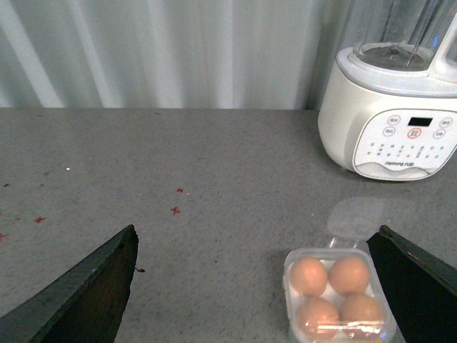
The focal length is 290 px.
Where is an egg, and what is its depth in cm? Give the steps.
Pixel: (308, 273)
Edges: (308, 257), (308, 295)
Size in the image = 295 - 257 = 38 px
Physical size ≈ 4.0 cm
Distance = focal length · physical size / size in the image = 290 · 4.0 / 38 = 30.5 cm
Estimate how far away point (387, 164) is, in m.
0.466
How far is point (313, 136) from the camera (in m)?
0.634
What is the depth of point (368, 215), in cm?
45.2
